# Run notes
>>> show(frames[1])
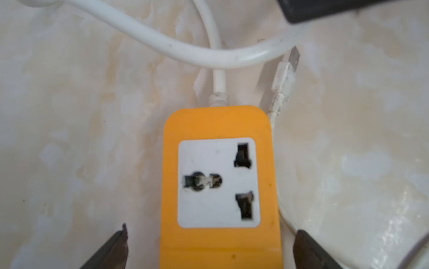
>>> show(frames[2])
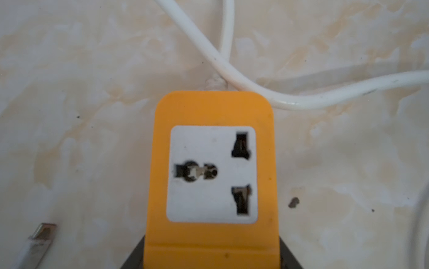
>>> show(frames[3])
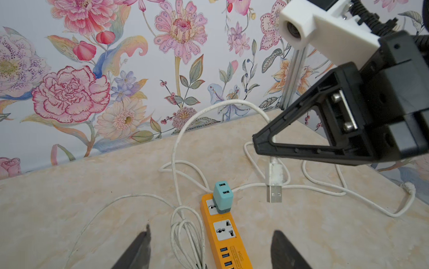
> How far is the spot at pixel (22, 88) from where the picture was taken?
about 421 millimeters
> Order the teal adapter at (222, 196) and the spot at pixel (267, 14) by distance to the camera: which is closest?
the teal adapter at (222, 196)
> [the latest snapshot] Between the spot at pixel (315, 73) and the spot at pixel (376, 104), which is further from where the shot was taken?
the spot at pixel (315, 73)
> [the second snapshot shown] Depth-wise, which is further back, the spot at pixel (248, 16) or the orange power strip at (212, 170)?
the spot at pixel (248, 16)
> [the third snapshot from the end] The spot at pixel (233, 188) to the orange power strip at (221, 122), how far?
about 27 millimeters
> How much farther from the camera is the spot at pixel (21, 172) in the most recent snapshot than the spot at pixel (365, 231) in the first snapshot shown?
392 millimeters
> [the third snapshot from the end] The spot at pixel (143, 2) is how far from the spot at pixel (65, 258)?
about 162 millimeters
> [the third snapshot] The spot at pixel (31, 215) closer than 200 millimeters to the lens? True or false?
false
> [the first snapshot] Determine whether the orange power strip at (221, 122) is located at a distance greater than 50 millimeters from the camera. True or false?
true
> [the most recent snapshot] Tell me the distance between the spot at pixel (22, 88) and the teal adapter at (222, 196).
about 460 millimeters
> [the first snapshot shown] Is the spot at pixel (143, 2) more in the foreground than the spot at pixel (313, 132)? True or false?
false
